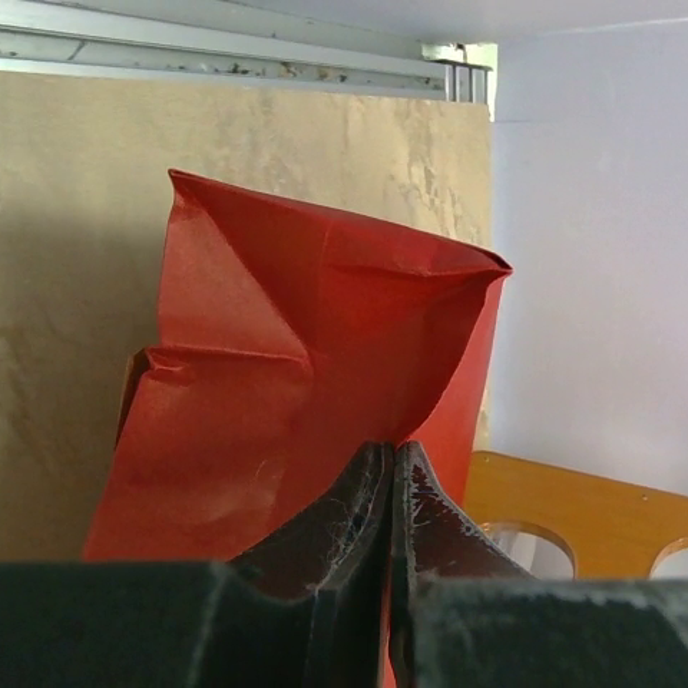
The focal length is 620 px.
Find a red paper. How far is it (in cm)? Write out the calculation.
Pixel: (317, 357)
Opposite edges: (150, 369), (471, 442)
Size in the image = √((471 − 150)² + (442 − 369)²) = 329 px
True size ≈ 9.6 cm
Distance = focal length × true size ÷ size in the image = 620 × 9.6 ÷ 329 = 18.1 cm
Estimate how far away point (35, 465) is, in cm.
21.7
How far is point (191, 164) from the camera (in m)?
0.258
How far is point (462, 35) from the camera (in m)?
0.470
